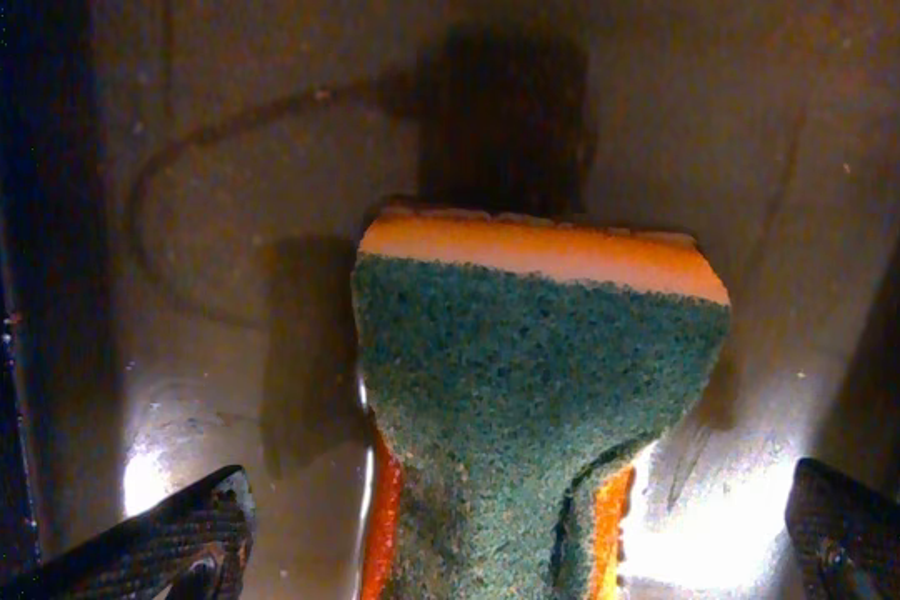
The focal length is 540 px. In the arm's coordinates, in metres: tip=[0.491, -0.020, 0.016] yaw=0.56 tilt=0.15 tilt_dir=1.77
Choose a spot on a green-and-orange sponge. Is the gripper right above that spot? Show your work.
Green-and-orange sponge: at (540, 384)
Spot straight below the gripper: (520, 493)
Offset right in the image ~ 0.002 m
Offset up in the image ~ 0.026 m
Image right, in the arm's axes = (cos(yaw), sin(yaw)) = (cos(0.56), sin(0.56)) = (0.847, 0.531)
Image up, in the arm's axes = (-sin(yaw), cos(yaw)) = (-0.531, 0.847)
Move = offset right * image right + offset up * image up = 0.002 * (0.847, 0.531) + 0.026 * (-0.531, 0.847) = (-0.012, 0.023) m
New position = tip + move = (0.491, -0.020) + (-0.012, 0.023) = (0.479, 0.003) m
Distance to move = sqrt((-0.012)**2 + 0.023**2) = 0.026 m
Lined up (within 0.02 m)? 0.026 >= 0.02, so no
